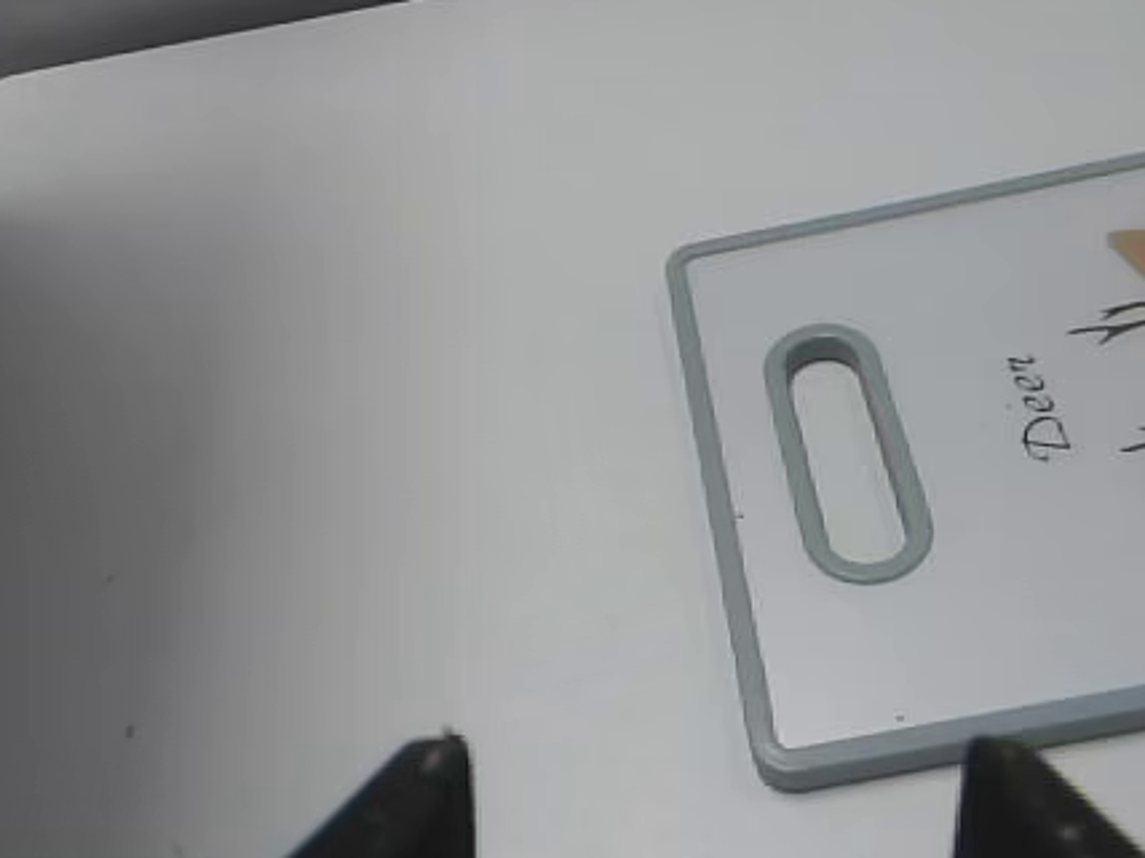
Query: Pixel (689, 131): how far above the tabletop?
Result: 0.0 inches
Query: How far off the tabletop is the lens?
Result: 13.0 inches
